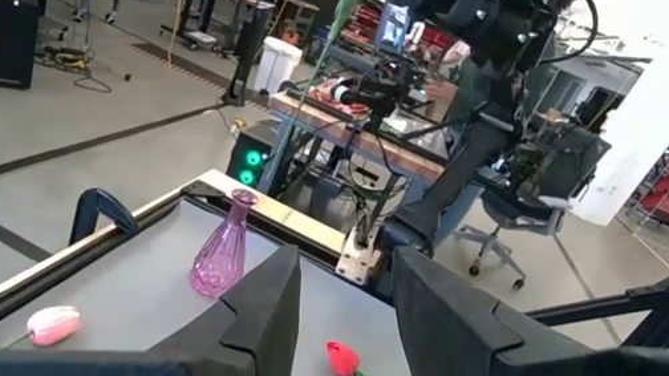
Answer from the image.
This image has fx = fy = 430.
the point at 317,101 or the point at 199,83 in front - the point at 317,101
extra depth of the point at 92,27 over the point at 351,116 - 2.74m
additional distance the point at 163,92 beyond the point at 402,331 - 3.66m
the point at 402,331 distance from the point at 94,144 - 2.86m
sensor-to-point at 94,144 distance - 2.53m
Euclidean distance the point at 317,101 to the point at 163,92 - 2.46m
